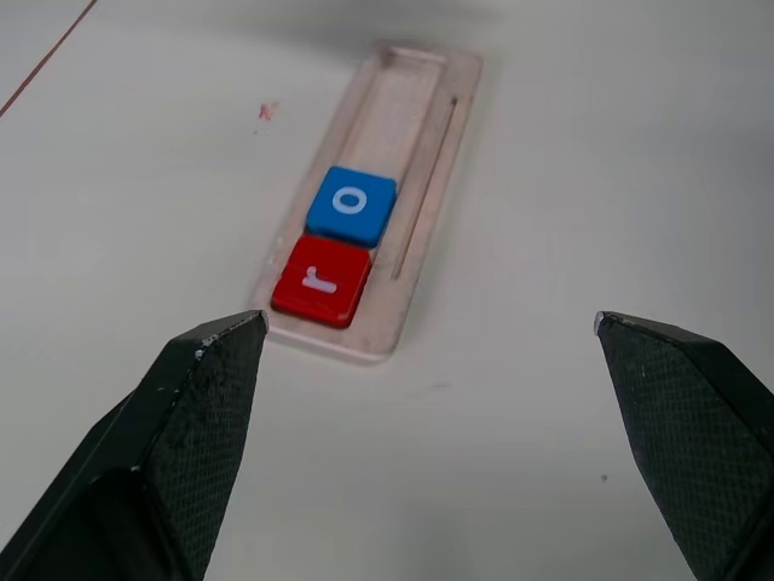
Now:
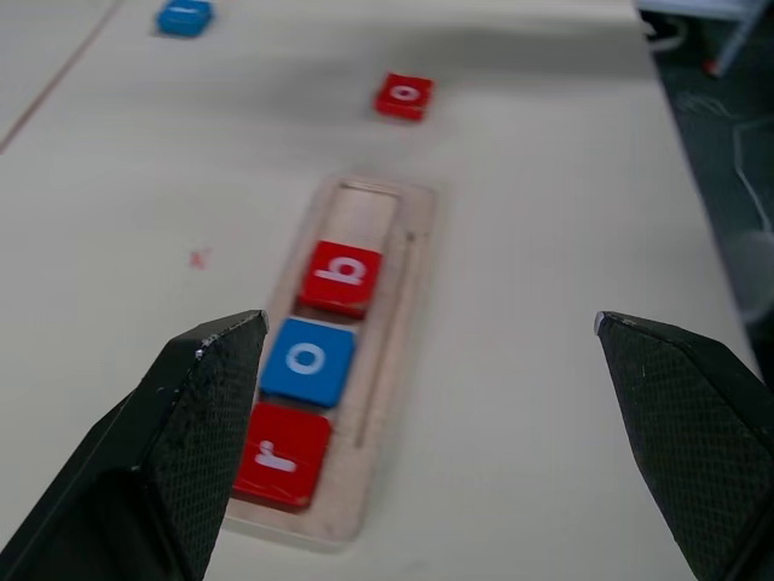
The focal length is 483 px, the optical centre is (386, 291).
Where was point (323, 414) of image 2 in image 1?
[364, 249]
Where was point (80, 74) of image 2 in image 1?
out of view
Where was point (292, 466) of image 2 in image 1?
[334, 288]
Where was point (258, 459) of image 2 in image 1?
[304, 281]
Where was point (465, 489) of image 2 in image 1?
[494, 321]
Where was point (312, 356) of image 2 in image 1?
[356, 199]
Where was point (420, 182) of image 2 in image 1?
[467, 49]
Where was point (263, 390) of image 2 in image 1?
[308, 227]
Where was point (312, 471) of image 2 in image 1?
[352, 294]
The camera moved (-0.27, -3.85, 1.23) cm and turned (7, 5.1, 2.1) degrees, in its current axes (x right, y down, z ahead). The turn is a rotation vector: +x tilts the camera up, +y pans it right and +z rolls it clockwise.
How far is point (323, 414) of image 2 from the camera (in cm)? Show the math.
In image 1: (364, 249)
Lens distortion: small
Without the rotation = (364, 249) rotated by (-7, -5.1, -2.1) degrees = (320, 310)
Parallax in y = 310 - 414 = -104 px
Pixels from centre = 310 - 291 = 19 px
Depth = (focal length * move down - pixels from centre * move ahead) / parallax = (483 * (-3.85) - 19 * 1.23) / (-104) = (-1859.55 - 23.37) / (-104) = -1882.92 / (-104) = 18.1 cm
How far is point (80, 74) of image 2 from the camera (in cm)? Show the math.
In image 1: out of view, so can't triangulate
Depth by eye ≈ 29.5 cm
